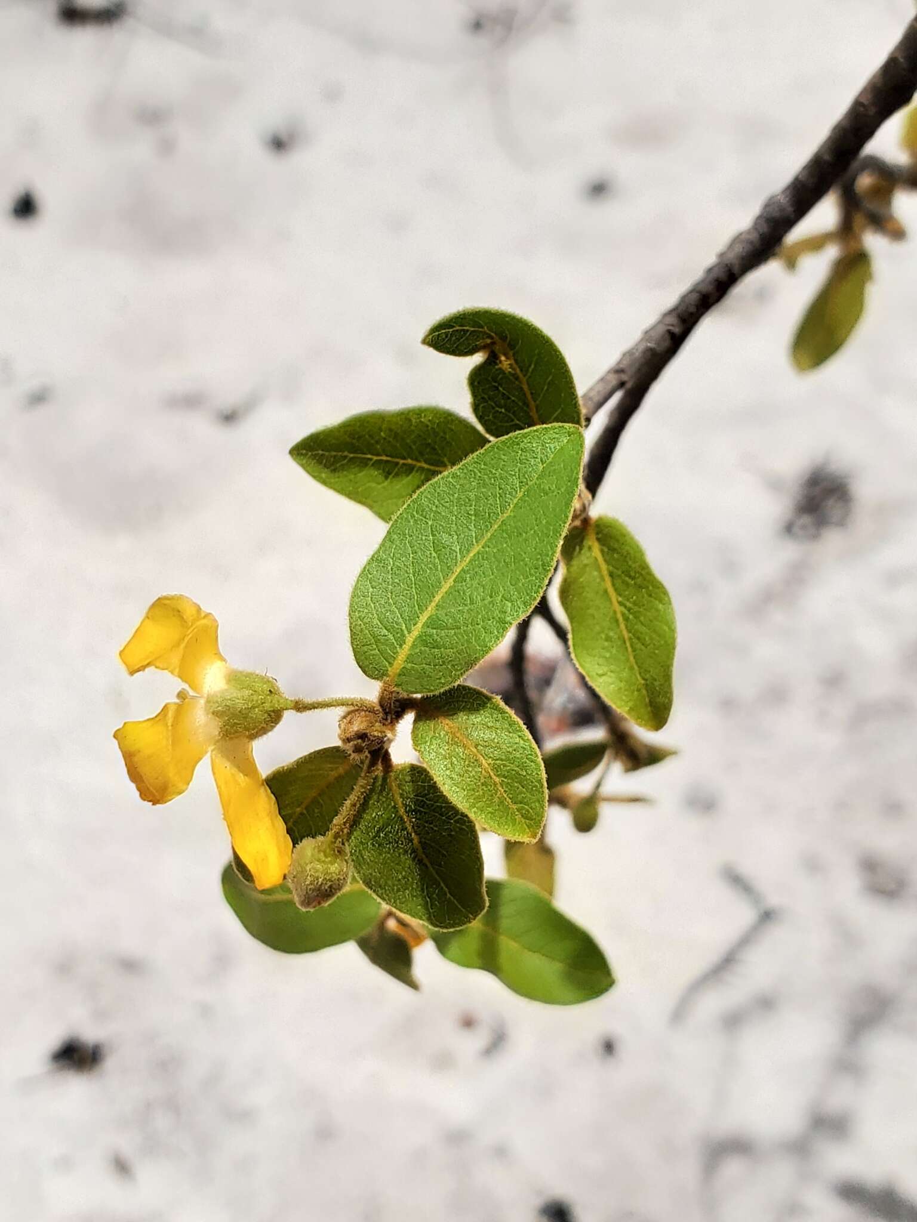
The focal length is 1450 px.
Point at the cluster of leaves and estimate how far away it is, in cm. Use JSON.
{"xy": [423, 661], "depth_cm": 23.1}
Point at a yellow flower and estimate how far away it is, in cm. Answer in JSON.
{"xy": [206, 731], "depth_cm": 22.8}
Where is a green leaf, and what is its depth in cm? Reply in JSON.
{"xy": [465, 561], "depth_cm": 22.8}
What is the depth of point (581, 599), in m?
0.269
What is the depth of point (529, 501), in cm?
22.4
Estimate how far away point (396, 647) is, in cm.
23.4
